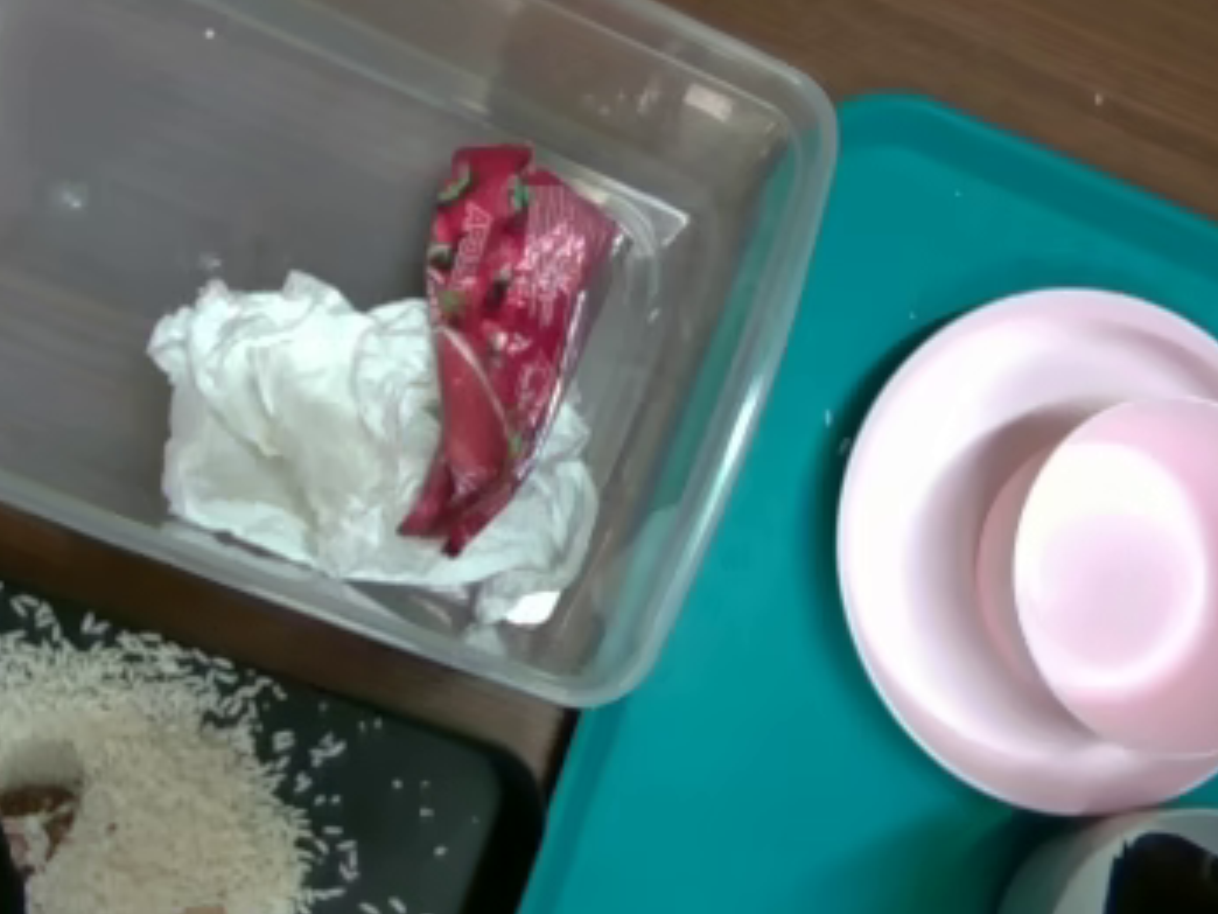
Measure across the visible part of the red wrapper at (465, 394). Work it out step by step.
Actual span ≈ 12.1 cm
Edges: (417, 532), (544, 172)
Span in pixels = √((544 − 417)² + (532 − 172)²) = 382 px
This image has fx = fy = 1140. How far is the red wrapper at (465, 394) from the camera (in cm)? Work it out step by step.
Distance from the camera = focal length × actual span ÷ span in pixels = 1140 × 12.1 ÷ 382 = 36.1 cm
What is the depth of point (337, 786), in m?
0.379
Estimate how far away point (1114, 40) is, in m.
0.443
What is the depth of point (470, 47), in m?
0.367
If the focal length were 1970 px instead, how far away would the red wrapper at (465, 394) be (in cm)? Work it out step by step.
Distance from the camera = focal length × actual span ÷ span in pixels = 1970 × 12.1 ÷ 382 = 62.4 cm
